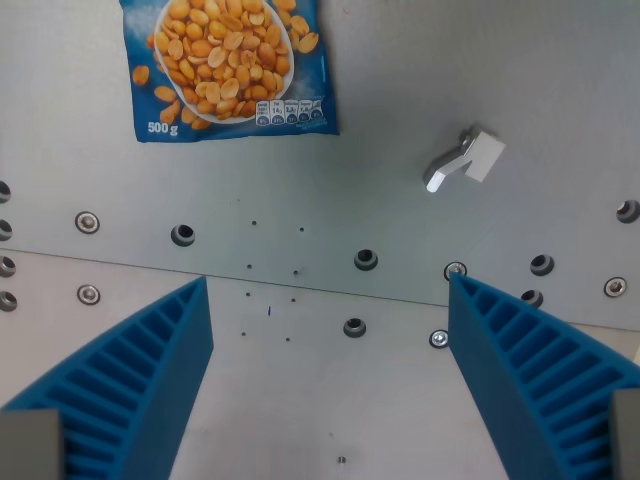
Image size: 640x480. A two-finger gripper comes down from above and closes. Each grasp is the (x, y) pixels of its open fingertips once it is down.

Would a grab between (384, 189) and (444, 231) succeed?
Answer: No

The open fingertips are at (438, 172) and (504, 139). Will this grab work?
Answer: No

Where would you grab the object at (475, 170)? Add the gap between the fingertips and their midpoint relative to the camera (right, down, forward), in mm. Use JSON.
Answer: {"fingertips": [[440, 139], [486, 187]], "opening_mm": 50, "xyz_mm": [100, -59, 430]}

